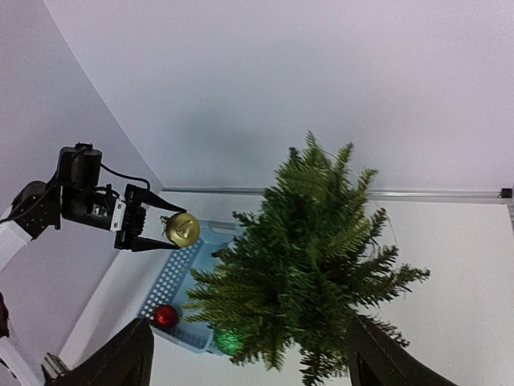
If we want the tree and the gold ball less likely to touch, which way should the tree be nudged sideways in the picture, right or left? Answer: right
To touch the tree and then the gold ball, should the gripper travel to the right or left? Answer: left
